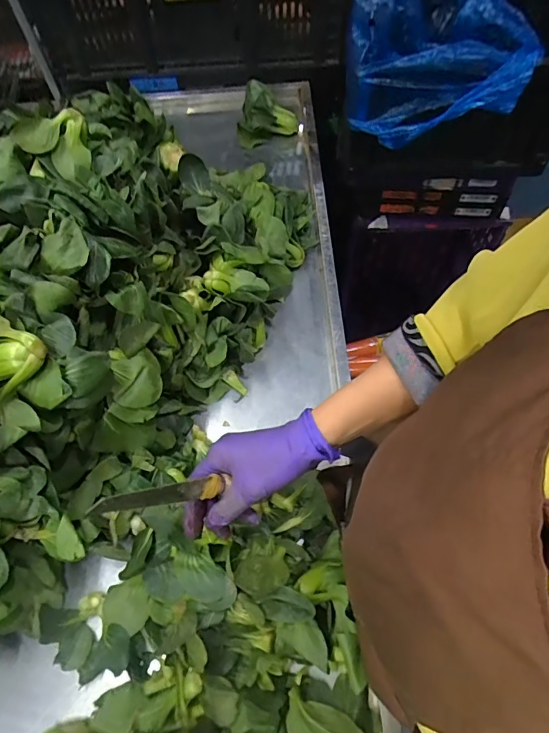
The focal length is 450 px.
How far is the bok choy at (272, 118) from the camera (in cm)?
87.8
